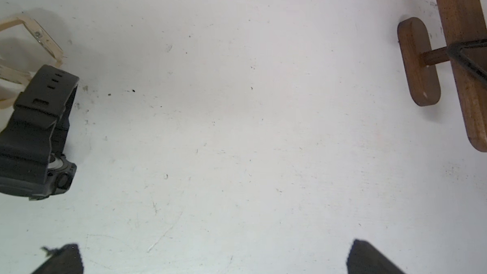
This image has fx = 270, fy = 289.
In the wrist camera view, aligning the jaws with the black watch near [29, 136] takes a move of 0.103 metres left and 0.004 metres up.
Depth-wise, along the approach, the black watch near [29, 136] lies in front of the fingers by 0.064 metres.
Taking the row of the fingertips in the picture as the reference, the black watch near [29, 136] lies above it.
